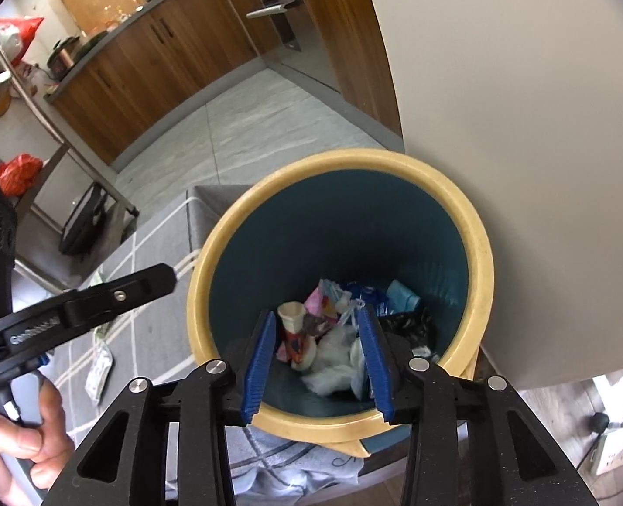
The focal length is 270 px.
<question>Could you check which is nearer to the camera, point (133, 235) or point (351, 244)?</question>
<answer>point (351, 244)</answer>
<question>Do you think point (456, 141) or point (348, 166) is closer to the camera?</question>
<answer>point (456, 141)</answer>
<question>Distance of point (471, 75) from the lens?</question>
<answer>about 11.7 cm</answer>
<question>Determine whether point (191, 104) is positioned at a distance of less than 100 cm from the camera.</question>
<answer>nope</answer>
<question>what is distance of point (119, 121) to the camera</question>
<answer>about 118.5 cm</answer>
